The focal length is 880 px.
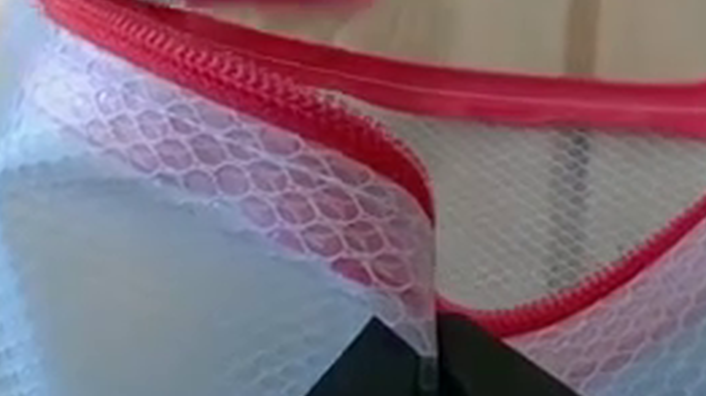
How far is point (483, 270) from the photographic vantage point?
243mm

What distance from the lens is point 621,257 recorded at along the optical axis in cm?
22.8

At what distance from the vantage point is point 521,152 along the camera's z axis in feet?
0.83

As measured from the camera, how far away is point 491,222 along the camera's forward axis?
249 millimetres

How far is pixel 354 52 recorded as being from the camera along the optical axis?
29.3 centimetres

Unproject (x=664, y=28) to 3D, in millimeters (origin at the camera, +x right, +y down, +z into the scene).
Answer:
(91, -49, 254)

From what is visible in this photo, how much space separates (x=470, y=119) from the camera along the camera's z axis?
0.874 ft

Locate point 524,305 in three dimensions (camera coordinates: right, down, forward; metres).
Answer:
(0.045, 0.029, 0.232)

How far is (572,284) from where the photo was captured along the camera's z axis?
9.09 inches

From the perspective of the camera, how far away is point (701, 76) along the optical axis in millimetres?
243

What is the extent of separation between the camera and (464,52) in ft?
0.91
